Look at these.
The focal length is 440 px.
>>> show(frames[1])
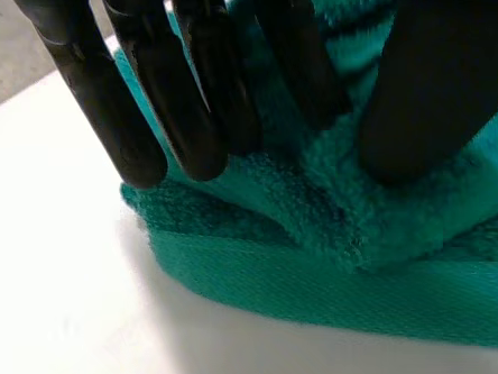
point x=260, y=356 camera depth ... 191 mm
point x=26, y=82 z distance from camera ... 595 mm
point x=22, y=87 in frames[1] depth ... 594 mm
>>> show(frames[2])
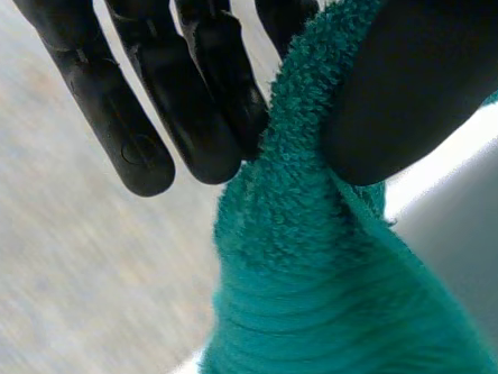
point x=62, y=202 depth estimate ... 569 mm
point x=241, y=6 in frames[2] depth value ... 625 mm
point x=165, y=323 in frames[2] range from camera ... 597 mm
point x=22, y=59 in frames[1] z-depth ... 584 mm
